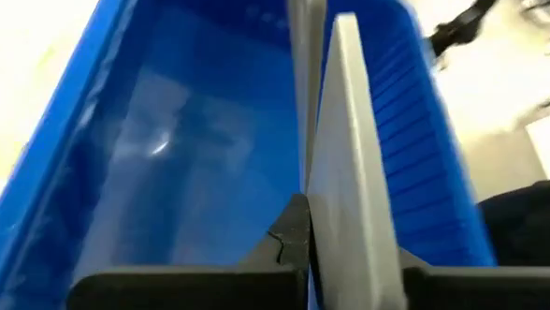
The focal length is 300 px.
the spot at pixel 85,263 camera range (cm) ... 32
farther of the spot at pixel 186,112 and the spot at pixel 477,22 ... spot at pixel 477,22
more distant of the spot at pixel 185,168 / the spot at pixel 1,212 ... spot at pixel 185,168
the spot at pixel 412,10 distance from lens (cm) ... 52
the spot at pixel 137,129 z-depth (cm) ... 41
